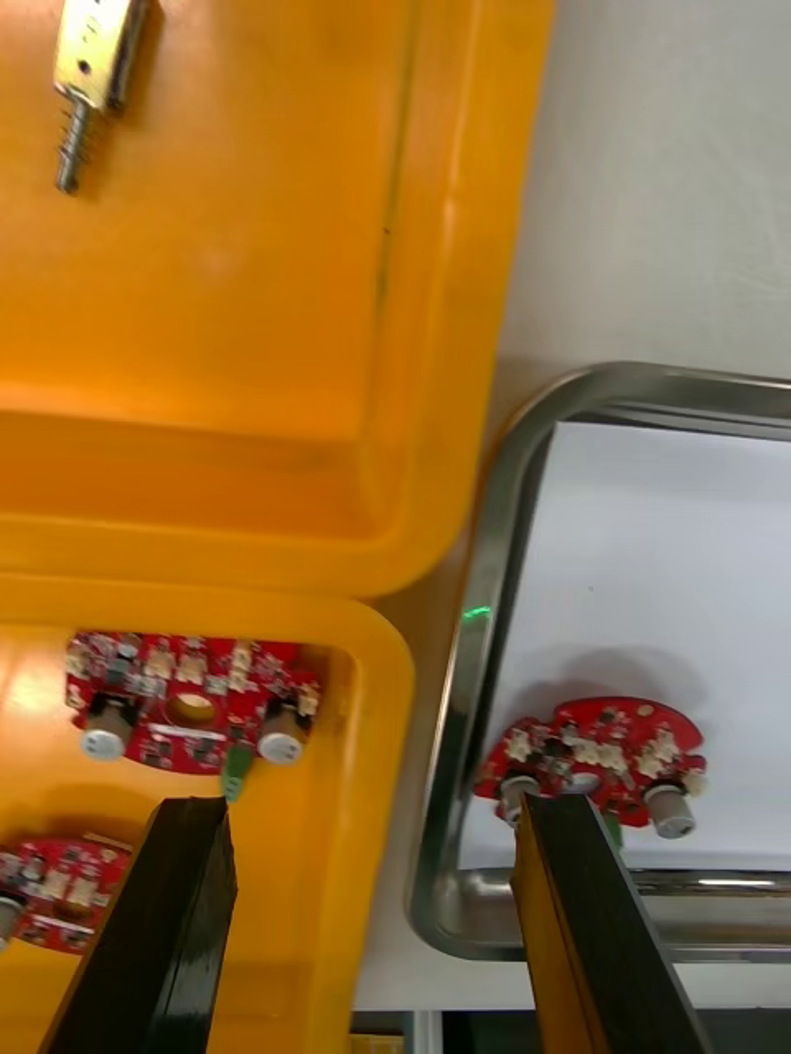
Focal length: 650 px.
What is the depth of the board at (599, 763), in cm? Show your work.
Real size ≈ 9.3 cm
Edge pixels: (486, 755), (705, 771)
Size in pixels = √((705 − 486)² + (771 − 755)²) = 220 px
Depth = focal length × real size / size in pixels = 650 × 9.3 / 220 = 27.5 cm
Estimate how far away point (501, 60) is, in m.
0.121
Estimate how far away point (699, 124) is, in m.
0.187
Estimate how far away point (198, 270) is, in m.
0.191
